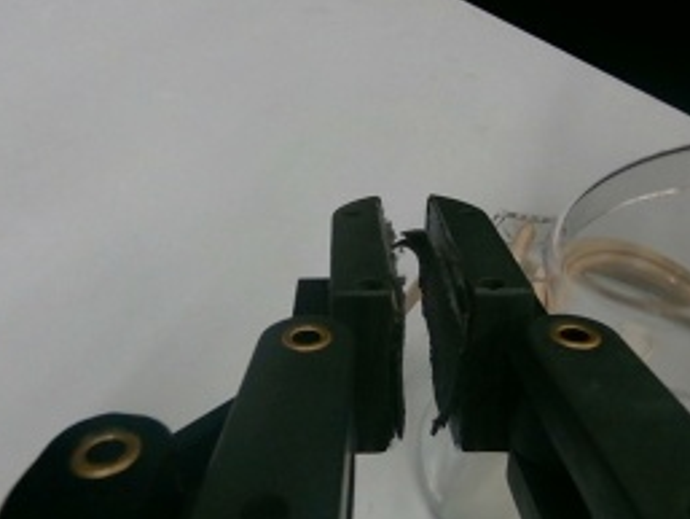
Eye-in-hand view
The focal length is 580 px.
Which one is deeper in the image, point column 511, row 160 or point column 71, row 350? point column 511, row 160
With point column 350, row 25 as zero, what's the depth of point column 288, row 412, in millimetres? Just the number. -338
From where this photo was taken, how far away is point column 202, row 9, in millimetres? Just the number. 369
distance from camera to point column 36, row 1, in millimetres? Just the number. 330
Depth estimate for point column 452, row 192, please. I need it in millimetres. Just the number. 326
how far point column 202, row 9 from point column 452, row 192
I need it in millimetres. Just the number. 198
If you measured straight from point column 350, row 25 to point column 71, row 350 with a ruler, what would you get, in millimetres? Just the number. 289
